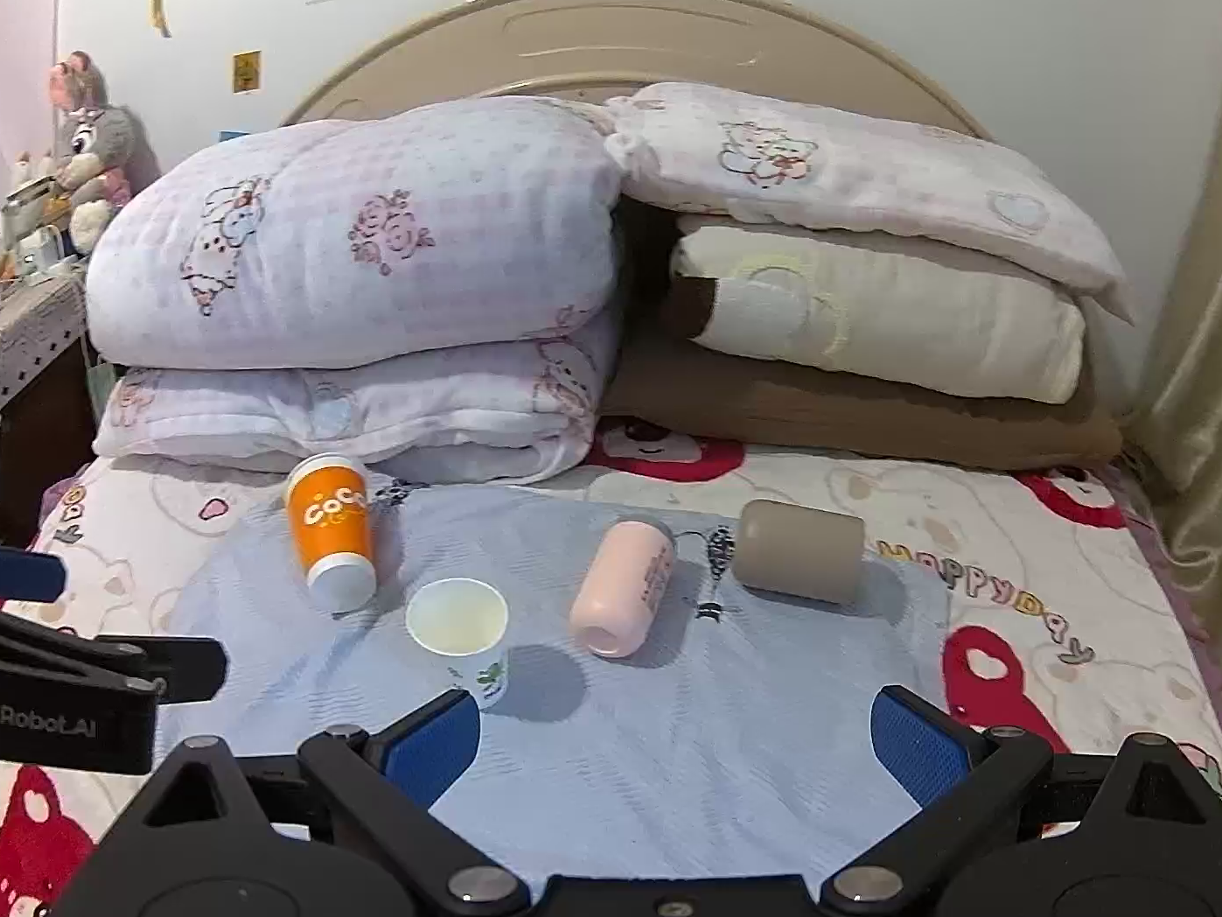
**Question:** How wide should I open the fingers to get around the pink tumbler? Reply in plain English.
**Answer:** To grasp the pink tumbler, the gripper must open about 2.4 inches.

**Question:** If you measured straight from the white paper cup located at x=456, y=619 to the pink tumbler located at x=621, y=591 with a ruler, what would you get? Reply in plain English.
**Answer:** Between the white paper cup located at x=456, y=619 and the pink tumbler located at x=621, y=591, the distance is 4.9 inches.

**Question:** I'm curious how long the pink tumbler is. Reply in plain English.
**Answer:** The maximum extent of the pink tumbler is roughly 4.5 inches.

